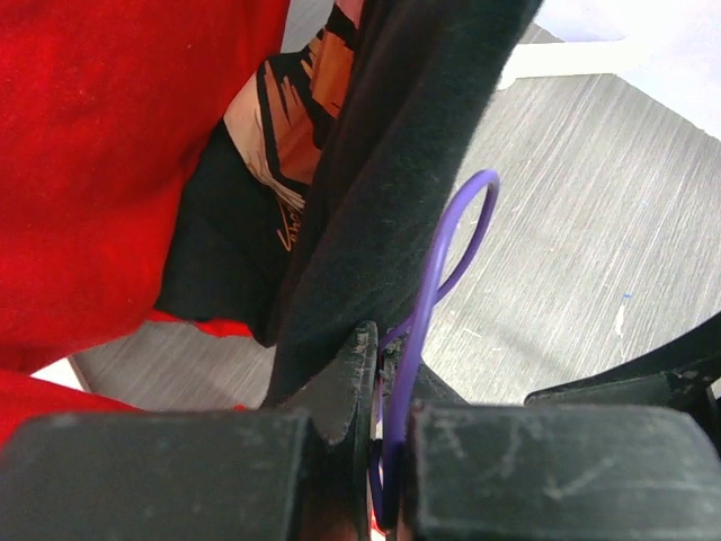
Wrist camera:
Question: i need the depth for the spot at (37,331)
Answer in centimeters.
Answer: 19 cm

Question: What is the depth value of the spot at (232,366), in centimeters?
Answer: 40 cm

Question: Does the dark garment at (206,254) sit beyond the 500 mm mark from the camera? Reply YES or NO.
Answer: NO

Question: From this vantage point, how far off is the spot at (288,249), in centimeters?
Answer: 39 cm

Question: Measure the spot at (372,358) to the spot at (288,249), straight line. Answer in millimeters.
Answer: 285 mm

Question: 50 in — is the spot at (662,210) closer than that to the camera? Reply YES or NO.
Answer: YES

